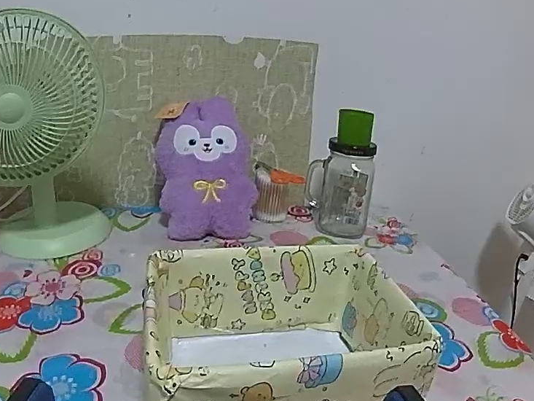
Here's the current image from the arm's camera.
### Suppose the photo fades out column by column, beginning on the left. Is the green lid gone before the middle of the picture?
no

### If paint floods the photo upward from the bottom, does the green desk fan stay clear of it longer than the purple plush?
yes

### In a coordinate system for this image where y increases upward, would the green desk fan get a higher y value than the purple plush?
yes

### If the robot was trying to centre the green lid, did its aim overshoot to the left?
yes

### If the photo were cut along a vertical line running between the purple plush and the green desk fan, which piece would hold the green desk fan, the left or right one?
left

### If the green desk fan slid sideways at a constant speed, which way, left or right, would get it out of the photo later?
right

